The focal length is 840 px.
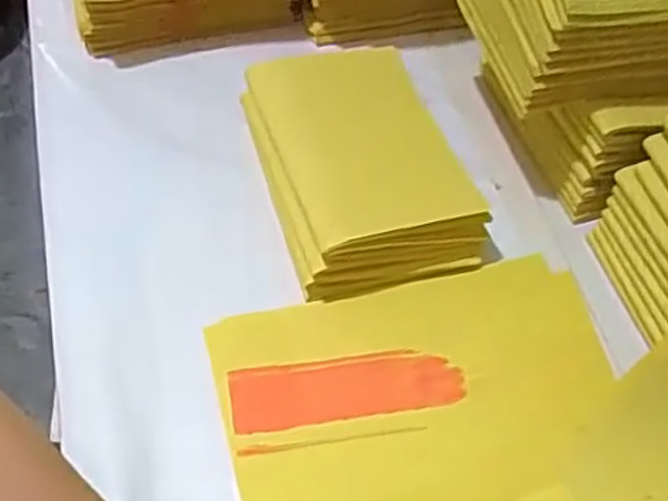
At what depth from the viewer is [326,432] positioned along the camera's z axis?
0.48 m

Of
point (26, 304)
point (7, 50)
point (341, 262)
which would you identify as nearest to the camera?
point (341, 262)

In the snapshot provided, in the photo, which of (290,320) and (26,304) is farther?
(26,304)

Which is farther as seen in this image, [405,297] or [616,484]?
[405,297]

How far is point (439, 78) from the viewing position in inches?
25.32

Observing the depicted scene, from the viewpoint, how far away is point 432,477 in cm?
46.0

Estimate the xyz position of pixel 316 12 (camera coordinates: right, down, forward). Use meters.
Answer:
(-0.014, -0.185, 0.651)

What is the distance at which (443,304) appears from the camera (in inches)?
20.67

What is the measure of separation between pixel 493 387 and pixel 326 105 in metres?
0.23

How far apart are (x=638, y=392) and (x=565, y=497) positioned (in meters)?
0.07

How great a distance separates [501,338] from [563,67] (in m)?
0.17

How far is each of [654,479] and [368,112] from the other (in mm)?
297

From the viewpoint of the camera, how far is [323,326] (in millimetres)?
513

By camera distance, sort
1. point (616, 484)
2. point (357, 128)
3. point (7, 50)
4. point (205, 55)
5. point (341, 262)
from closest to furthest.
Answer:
point (616, 484) → point (341, 262) → point (357, 128) → point (205, 55) → point (7, 50)

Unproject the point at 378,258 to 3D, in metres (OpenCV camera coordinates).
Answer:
(0.027, 0.005, 0.509)

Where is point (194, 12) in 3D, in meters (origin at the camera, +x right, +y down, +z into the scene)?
(-0.107, -0.182, 0.639)

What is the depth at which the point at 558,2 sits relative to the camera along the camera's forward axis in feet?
1.48

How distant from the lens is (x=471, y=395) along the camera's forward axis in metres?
0.49

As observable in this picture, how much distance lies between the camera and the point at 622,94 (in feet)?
1.72

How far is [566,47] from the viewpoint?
0.47m

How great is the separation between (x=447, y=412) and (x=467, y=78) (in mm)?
282

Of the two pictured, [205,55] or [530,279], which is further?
[205,55]

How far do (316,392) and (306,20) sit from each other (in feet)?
1.03
